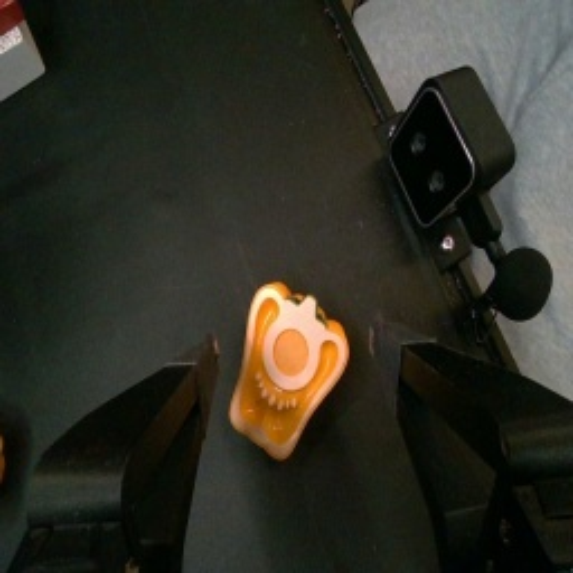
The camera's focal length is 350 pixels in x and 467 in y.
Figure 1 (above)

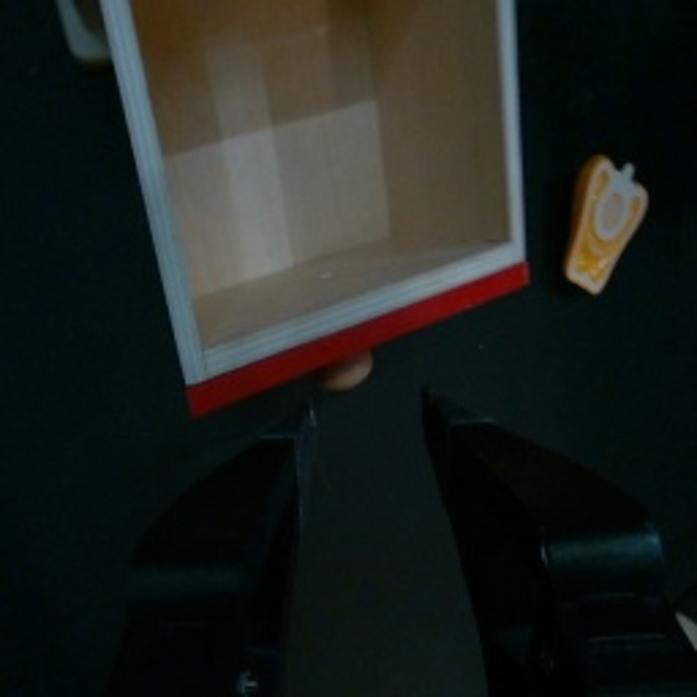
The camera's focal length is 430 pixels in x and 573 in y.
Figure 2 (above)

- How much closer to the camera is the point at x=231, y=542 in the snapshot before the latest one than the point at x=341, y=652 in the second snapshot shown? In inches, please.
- 3.2 in
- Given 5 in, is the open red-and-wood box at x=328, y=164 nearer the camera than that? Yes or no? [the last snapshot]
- no
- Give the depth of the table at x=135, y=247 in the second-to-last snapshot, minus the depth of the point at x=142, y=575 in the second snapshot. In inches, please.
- 5.2 in
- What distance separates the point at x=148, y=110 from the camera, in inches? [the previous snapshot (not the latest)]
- about 8.6 in
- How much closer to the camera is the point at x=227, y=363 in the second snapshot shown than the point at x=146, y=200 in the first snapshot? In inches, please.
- 3.6 in
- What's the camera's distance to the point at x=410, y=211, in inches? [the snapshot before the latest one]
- about 8.2 in
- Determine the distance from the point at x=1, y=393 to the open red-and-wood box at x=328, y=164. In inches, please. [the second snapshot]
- about 6.6 in
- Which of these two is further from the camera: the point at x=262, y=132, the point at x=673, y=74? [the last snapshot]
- the point at x=673, y=74
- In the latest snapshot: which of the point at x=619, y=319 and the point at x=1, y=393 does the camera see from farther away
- the point at x=619, y=319
